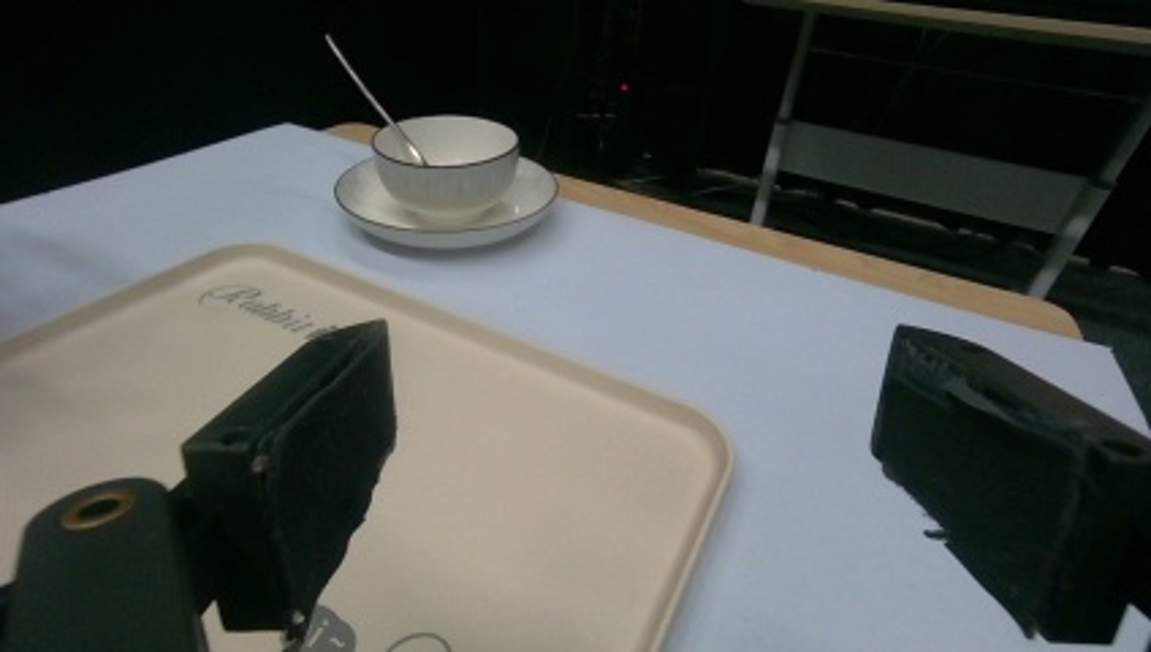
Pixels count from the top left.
Before I do anything, I need to know how wide the bowl is.
About 4.0 inches
Work out how far the spoon is from the camera's viewpoint.
About 19.4 inches
